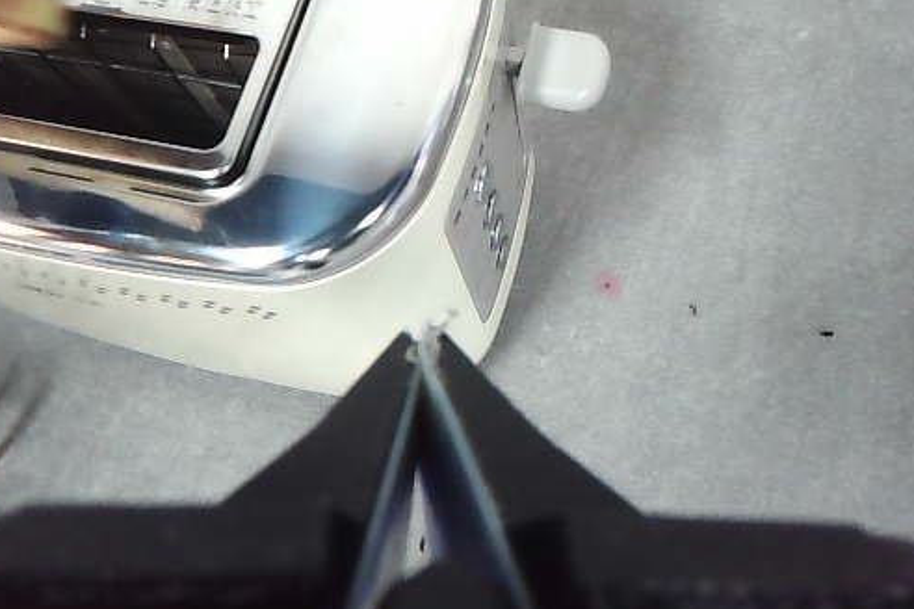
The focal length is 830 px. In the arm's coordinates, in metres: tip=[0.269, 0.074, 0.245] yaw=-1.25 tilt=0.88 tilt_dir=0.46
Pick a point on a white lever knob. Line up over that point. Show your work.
White lever knob: pixel (567, 64)
Spot straight below the gripper: (525, 526)
Gap right in the image ≈ 0.028 m
Gap up in the image ≈ 0.122 m
Image right, in the arm's axes = (cos(yaw), sin(yaw)) = (cos(-1.25), sin(-1.25)) = (0.315, -0.949)
Image up, in the arm's axes = (-sin(yaw), cos(yaw)) = (0.949, 0.315)
Move = gap right × image right + gap up × image up = 0.028 × (0.315, -0.949) + 0.122 × (0.949, 0.315) = (0.125, 0.012) m
Target = tip + move = (0.269, 0.074) + (0.125, 0.012) = (0.394, 0.086) m
Length of the move = √(0.125² + 0.012²) = 0.126 m
Lined up already (within 0.02 m)? 0.126 ≥ 0.02, so no
